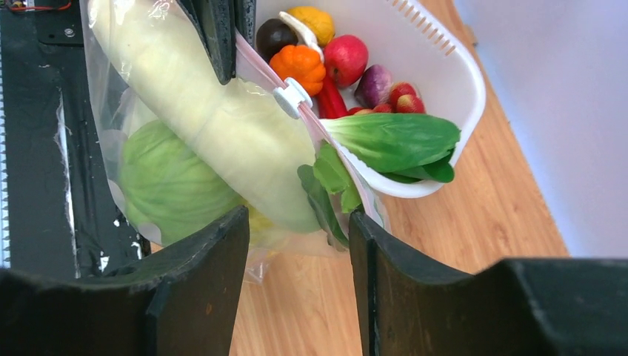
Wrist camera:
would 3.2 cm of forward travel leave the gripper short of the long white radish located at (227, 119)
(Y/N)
Y.
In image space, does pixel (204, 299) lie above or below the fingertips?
Pixel (204, 299) appears below the fingertips in the frame.
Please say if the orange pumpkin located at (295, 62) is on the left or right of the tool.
Left, that's it.
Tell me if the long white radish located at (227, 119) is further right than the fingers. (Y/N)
N.
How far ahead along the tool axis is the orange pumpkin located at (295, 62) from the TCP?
Around 12.5 in forward.
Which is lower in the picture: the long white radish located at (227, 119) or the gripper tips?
In the picture, the gripper tips appear lower than the long white radish located at (227, 119).
